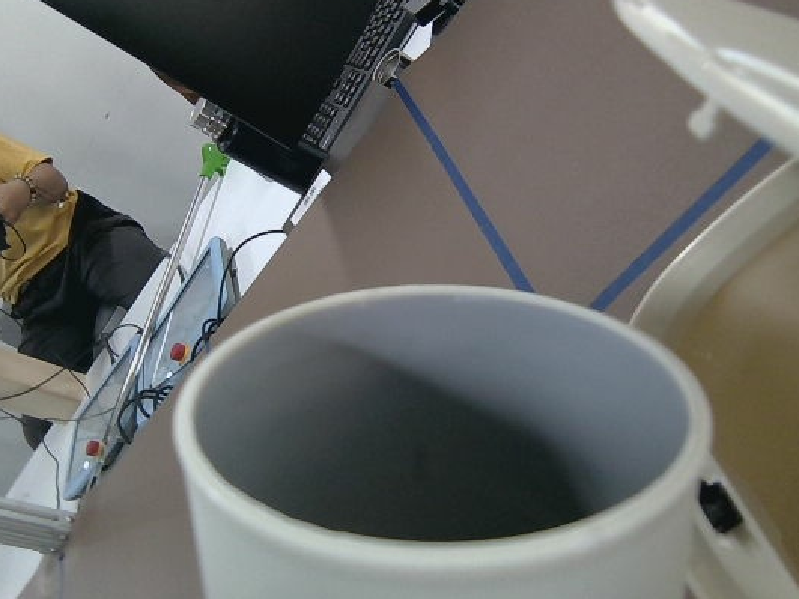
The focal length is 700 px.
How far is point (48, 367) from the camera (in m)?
1.697
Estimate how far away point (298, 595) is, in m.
0.093
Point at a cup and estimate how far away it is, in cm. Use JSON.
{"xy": [411, 456], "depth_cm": 16.3}
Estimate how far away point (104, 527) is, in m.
0.904
